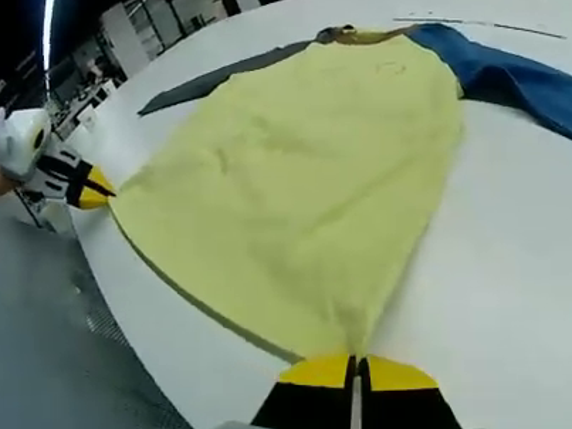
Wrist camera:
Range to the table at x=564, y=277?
About 9.5 centimeters
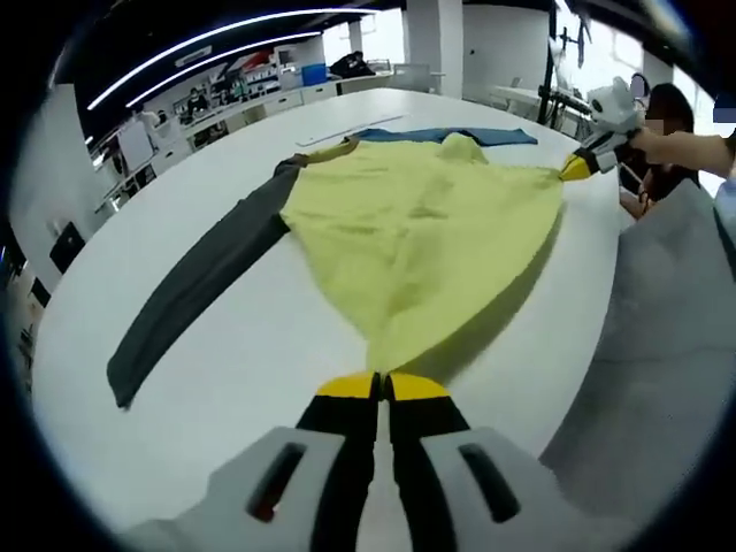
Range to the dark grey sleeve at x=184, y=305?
About 19.1 centimeters
